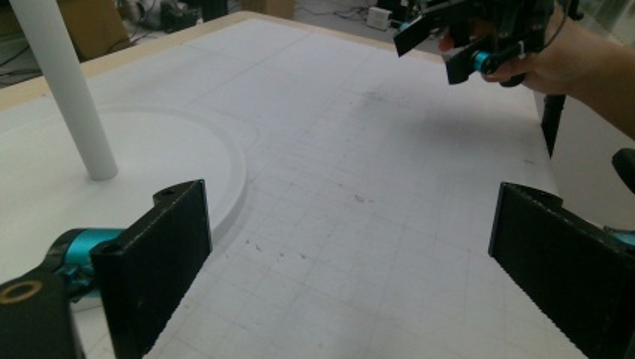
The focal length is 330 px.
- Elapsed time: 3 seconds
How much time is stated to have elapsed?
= The stated elapsed time is 3 seconds.
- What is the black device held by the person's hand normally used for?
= It is normally used for grasping and holding objects.
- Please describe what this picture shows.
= Black gripper fingers with teal parts frame a mostly empty white table that has a round white base with an upright post on the left, while a hand holds another black gripper device at the upper right.
- How far does the camera sit from the pole @ (71, 96)? Answer in millimetres. Number only.
= 191
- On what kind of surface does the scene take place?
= A white tabletop with faint grid lines
- I'm checking: point (595, 66) further than 690 millimetres from the camera?
= No
